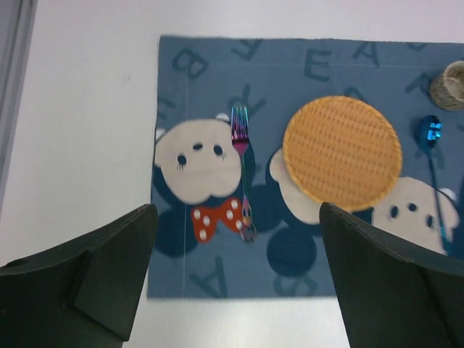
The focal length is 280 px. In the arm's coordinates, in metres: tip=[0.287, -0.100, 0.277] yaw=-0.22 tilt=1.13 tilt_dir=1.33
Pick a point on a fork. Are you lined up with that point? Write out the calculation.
Fork: pixel (241, 145)
Spot straight below the gripper: (230, 235)
Offset right in the picture ~ 0.015 m
Offset up in the picture ~ 0.135 m
Picture right, in the arm's axes = (cos(yaw), sin(yaw)) = (cos(-0.22), sin(-0.22)) = (0.976, -0.218)
Picture up, in the arm's axes = (-sin(yaw), cos(yaw)) = (0.218, 0.976)
Move = offset right * picture right + offset up * picture up = 0.015 * (0.976, -0.218) + 0.135 * (0.218, 0.976) = (0.044, 0.128) m
New position = tip + move = (0.287, -0.100) + (0.044, 0.128) = (0.331, 0.028) m
Length of the move = sqrt(0.044**2 + 0.128**2) = 0.135 m
Lined up (within 0.02 m)? 0.135 >= 0.02, so no
